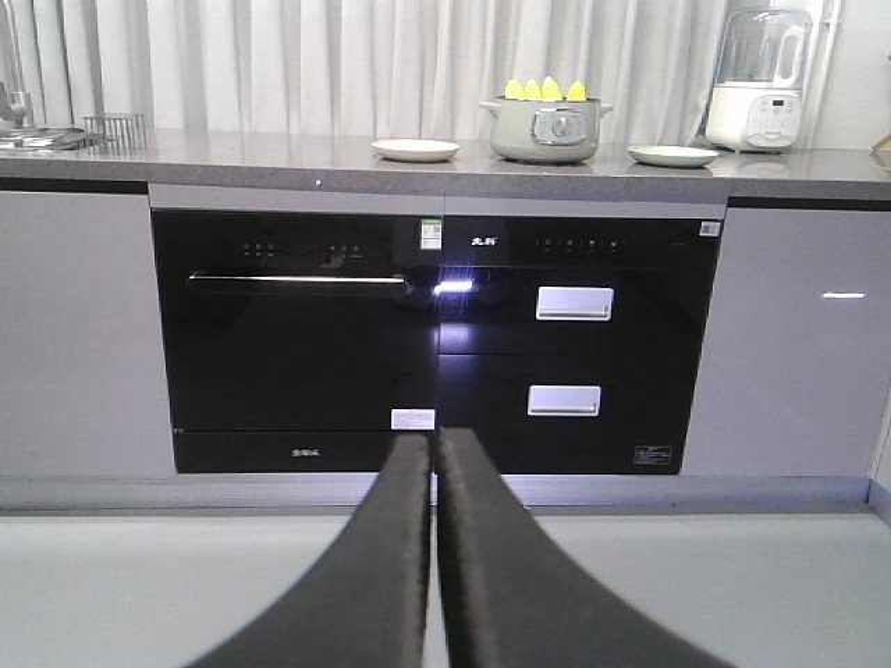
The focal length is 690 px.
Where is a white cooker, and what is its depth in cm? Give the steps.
Position in the image: (756, 82)
Edges: (716, 73), (803, 83)
Size in pixels = sqrt((803 - 716)^2 + (83 - 73)^2) = 88 px
Actual size: about 22.9 cm
Distance from the camera = focal length * actual size / size in pixels = 690 * 22.9 / 88 = 179.6 cm
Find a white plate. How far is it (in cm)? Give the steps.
Position in the image: (415, 150)
Edges: (373, 150), (457, 150)
Size in pixels = 457 - 373 = 84 px
Actual size: about 17.9 cm
Distance from the camera = focal length * actual size / size in pixels = 690 * 17.9 / 84 = 147.0 cm
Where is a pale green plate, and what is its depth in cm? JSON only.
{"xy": [673, 156], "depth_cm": 148.9}
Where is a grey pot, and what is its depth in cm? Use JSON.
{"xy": [547, 131], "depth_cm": 144.3}
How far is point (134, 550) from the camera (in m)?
1.482
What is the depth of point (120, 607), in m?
1.329
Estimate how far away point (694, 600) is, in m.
1.400
